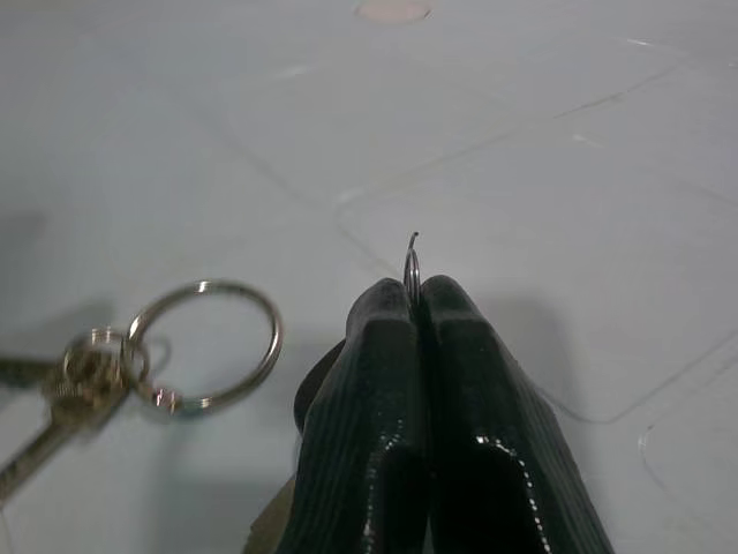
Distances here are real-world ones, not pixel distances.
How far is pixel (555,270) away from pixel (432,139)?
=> They're about 8.6 centimeters apart.
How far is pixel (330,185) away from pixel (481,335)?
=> They're about 12.1 centimeters apart.
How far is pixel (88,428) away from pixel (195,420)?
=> They're about 2.6 centimeters apart.
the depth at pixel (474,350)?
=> Close to 6.7 centimeters.
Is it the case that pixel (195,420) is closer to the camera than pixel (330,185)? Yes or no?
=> Yes
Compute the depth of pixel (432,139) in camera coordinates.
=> Maybe 20.1 centimeters.
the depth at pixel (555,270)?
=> It's roughly 14.4 centimeters from the lens.
